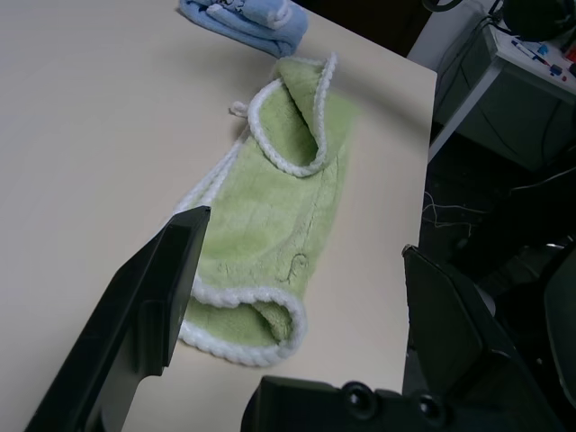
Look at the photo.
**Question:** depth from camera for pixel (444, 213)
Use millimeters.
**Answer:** approximately 1543mm

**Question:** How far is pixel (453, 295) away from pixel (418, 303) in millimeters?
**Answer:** approximately 18mm

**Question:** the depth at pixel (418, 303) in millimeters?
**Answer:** approximately 111mm

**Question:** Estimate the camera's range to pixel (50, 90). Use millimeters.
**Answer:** approximately 311mm

